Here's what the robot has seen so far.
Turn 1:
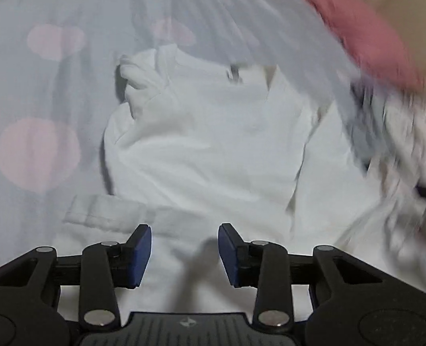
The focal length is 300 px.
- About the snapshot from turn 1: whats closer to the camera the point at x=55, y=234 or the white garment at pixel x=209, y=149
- the point at x=55, y=234
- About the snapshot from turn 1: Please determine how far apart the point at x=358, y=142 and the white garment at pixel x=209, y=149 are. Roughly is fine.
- 33 cm
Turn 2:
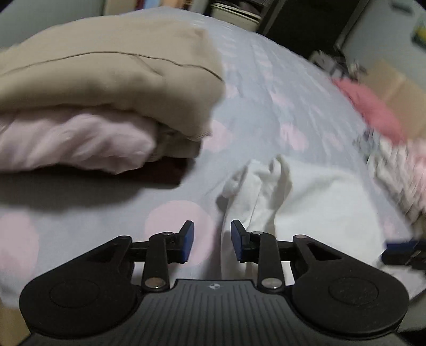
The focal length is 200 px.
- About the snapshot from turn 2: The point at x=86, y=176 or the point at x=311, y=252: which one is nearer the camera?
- the point at x=311, y=252
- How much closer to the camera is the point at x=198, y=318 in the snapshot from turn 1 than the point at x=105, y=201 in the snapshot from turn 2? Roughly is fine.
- 13 cm
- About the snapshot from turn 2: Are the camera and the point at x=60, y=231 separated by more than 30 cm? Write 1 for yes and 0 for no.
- 0
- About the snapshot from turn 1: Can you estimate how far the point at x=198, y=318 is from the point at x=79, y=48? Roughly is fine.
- 30 cm
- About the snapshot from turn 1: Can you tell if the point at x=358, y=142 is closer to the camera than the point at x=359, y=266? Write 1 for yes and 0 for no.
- 0
